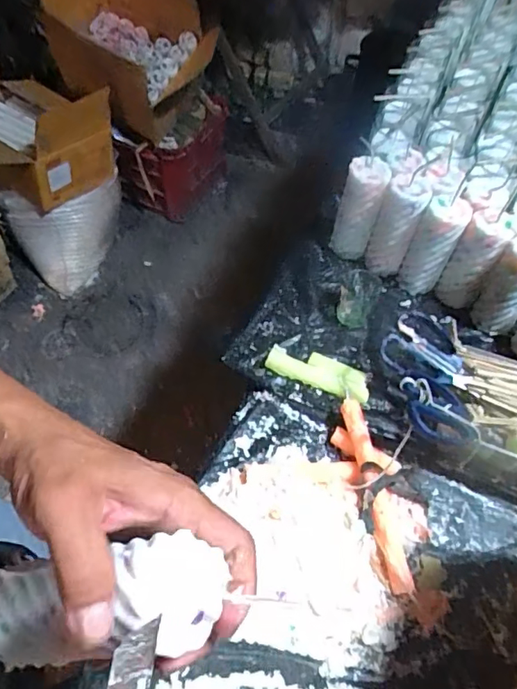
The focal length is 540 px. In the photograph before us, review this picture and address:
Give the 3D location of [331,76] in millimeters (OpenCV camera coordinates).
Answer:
(364, -1330, 2661)

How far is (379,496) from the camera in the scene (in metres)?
0.540

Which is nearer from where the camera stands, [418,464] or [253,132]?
[418,464]

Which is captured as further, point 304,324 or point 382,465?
point 304,324

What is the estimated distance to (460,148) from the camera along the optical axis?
2.500 ft

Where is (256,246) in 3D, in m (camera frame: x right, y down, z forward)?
(-0.008, -0.308, 1.681)

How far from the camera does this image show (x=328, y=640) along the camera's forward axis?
19.03 inches

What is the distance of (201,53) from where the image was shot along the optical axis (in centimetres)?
155.2

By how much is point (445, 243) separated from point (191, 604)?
552 mm

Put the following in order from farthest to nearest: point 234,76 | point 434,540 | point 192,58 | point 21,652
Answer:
1. point 234,76
2. point 192,58
3. point 434,540
4. point 21,652

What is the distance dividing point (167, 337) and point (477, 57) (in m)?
1.015

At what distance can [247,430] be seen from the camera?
0.595 meters

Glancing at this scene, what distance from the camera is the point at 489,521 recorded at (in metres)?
0.552

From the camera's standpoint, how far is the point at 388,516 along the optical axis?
0.541m

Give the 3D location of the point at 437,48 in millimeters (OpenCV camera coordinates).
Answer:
(311, -514, 932)

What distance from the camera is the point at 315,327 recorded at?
27.11 inches

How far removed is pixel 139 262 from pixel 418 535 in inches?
51.84

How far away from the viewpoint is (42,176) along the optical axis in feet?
4.470

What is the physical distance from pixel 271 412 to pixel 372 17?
2.431 metres

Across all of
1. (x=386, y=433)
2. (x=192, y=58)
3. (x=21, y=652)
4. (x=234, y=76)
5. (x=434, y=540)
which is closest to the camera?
(x=21, y=652)

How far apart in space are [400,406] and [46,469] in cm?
46.2

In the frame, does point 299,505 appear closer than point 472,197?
Yes

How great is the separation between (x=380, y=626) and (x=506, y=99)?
2.604 feet
